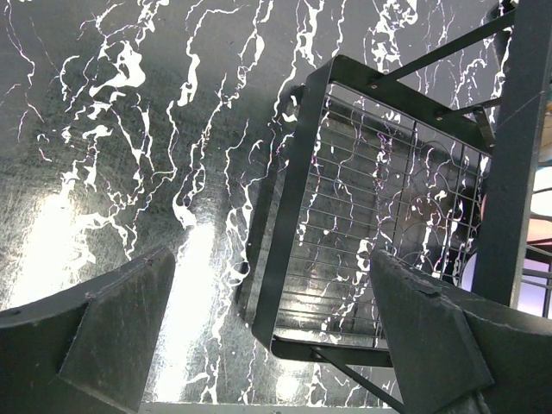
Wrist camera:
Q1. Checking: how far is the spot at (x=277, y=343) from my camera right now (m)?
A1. 0.322 meters.

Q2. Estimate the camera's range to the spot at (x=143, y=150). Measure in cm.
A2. 30.4 centimeters.

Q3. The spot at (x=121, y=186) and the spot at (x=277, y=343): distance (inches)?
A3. 8.1 inches.

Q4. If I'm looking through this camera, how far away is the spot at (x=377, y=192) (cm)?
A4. 41.4 centimeters.

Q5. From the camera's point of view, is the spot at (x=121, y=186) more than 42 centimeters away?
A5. No.

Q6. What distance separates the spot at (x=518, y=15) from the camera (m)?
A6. 0.162 meters.

